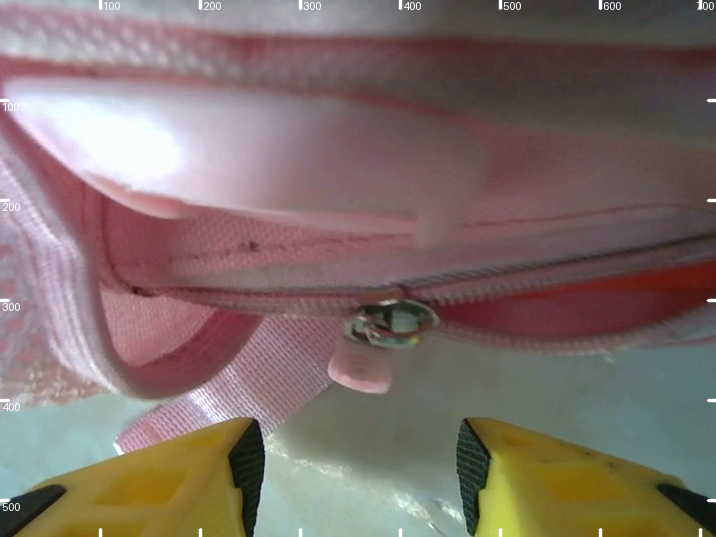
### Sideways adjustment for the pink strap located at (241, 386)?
34 mm left

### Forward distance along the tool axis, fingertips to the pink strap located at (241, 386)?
30 mm

